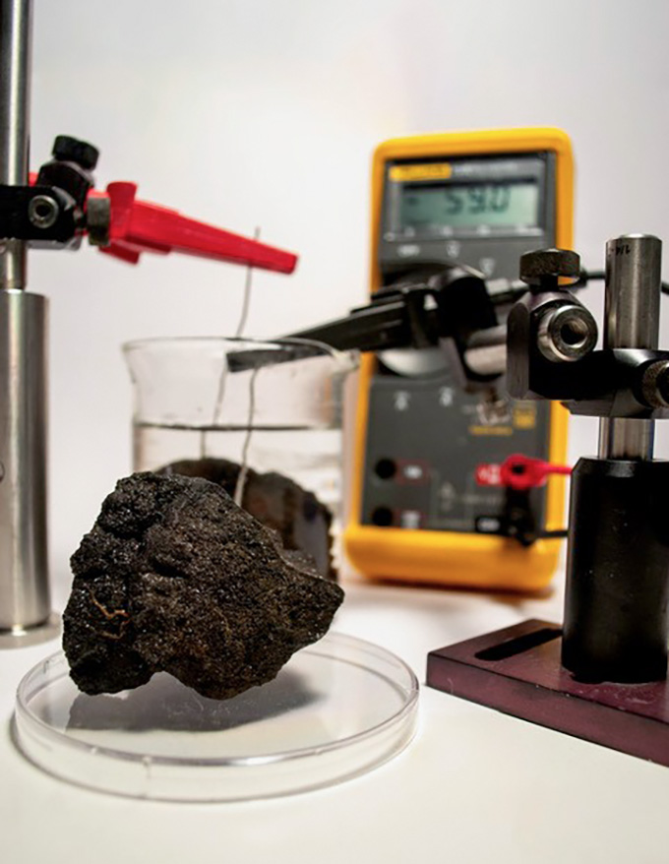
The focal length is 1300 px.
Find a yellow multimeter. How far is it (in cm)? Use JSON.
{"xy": [427, 393], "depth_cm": 49.0}
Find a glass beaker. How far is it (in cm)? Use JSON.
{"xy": [249, 426], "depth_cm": 42.5}
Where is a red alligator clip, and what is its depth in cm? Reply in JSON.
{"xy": [169, 232], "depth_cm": 41.6}
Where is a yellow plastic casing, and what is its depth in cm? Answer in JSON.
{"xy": [455, 545], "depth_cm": 46.7}
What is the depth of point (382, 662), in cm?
36.2
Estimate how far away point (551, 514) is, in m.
0.468
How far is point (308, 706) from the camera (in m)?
0.338
